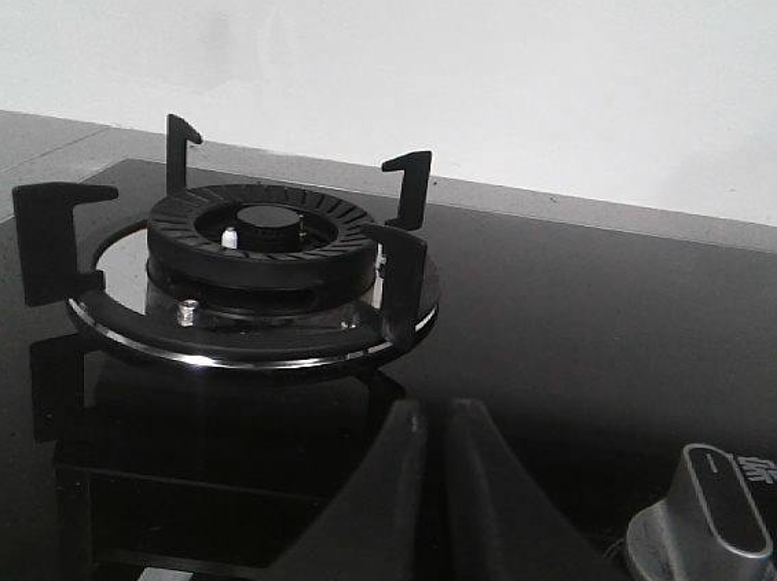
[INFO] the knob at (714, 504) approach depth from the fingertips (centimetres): 4.8
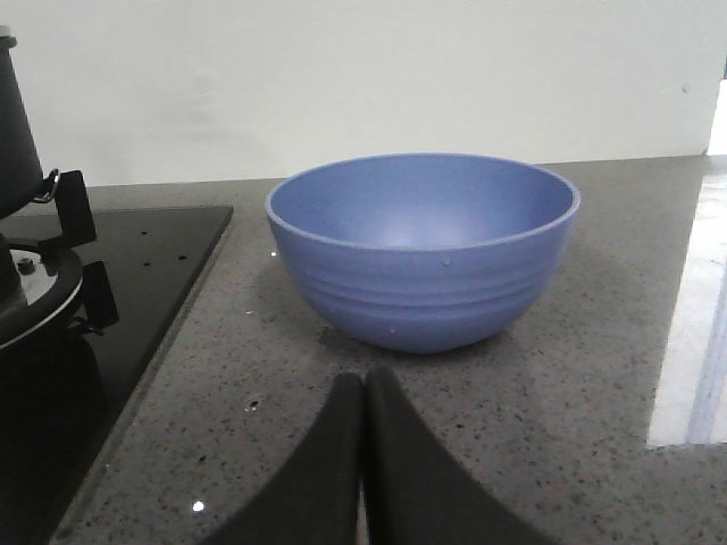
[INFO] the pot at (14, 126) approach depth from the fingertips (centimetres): 20.4
